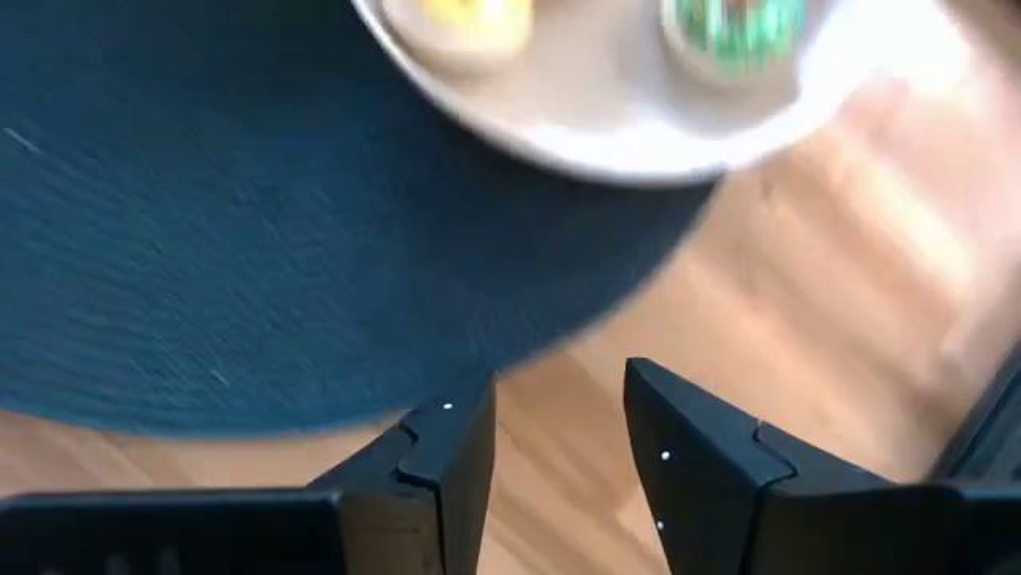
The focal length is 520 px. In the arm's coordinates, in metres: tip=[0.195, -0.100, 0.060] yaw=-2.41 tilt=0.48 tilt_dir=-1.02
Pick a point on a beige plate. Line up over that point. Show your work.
Beige plate: pixel (594, 109)
Spot straight below the gripper: (529, 366)
Offset right in the image ≈ 0.023 m
Offset up in the image ≈ 0.092 m
Image right, in the arm's axes = (cos(yaw), sin(yaw)) = (cos(-2.41), sin(-2.41)) = (-0.744, -0.668)
Image up, in the arm's axes = (-sin(yaw), cos(yaw)) = (0.668, -0.744)
Move = offset right × image right + offset up × image up = 0.023 × (-0.744, -0.668) + 0.092 × (0.668, -0.744) = (0.044, -0.084) m
New position = tip + move = (0.195, -0.100) + (0.044, -0.084) = (0.239, -0.184) m
Distance to move = √(0.044² + (-0.084)²) = 0.095 m
Lined up before moving (within 0.02 m)? 0.095 ≥ 0.02, so no
